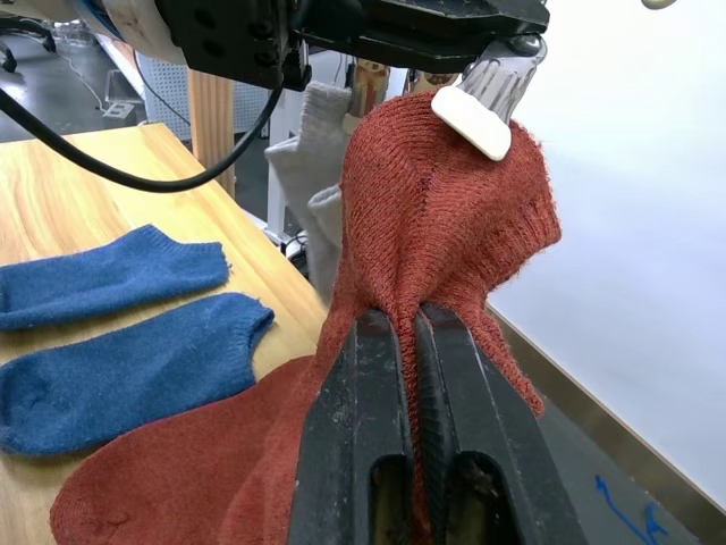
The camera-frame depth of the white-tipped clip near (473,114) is 11.3 cm.
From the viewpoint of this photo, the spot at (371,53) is 13.1 cm away.
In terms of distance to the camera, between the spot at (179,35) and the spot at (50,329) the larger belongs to the spot at (50,329).
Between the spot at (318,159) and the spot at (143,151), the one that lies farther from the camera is the spot at (143,151).
